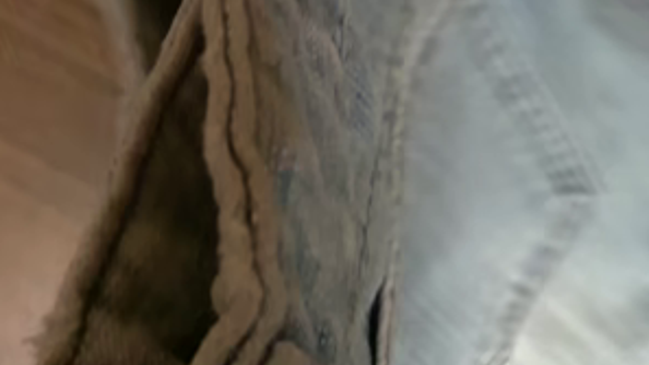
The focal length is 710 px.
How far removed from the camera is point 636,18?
0.260 meters

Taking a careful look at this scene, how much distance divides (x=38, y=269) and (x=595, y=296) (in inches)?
8.77

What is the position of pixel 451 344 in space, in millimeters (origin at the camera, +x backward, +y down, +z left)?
(-292, 65, -50)

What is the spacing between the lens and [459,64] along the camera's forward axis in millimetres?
260

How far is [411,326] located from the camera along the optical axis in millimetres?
287

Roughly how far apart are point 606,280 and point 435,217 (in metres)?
0.075

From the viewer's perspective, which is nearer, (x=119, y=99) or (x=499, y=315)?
(x=119, y=99)

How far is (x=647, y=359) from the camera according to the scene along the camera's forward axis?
0.992ft

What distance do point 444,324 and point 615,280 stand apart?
70 millimetres

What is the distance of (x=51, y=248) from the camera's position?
0.892 feet

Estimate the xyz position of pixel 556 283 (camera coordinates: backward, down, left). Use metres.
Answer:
(-0.289, 0.040, -0.091)

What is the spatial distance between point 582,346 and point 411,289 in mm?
77

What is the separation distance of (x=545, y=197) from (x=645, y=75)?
5.7 centimetres

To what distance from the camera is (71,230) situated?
270 mm

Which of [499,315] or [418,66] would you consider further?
[499,315]

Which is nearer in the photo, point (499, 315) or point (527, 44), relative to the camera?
point (527, 44)

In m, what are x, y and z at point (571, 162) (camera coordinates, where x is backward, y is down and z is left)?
(-0.275, -0.007, -0.092)

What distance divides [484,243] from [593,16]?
3.62 inches

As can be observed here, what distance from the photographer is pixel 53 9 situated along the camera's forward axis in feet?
0.808

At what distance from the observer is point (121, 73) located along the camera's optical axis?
25.4cm

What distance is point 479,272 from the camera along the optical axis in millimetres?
284
